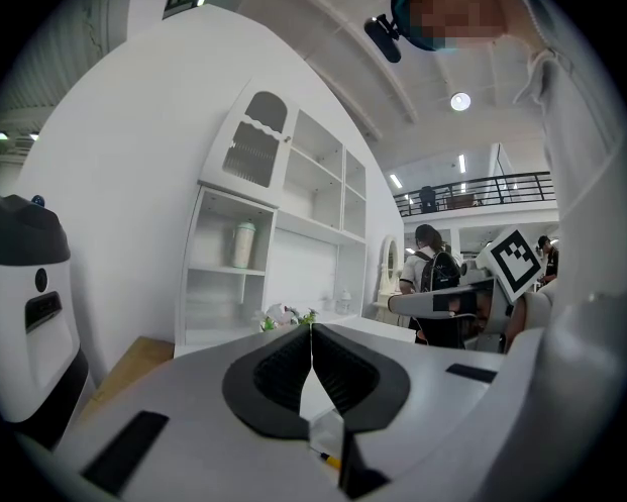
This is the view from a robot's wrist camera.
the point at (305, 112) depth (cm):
68.8
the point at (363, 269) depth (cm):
100.5
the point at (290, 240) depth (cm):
88.1
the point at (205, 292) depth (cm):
56.8
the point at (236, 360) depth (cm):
5.9
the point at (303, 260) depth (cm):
94.5
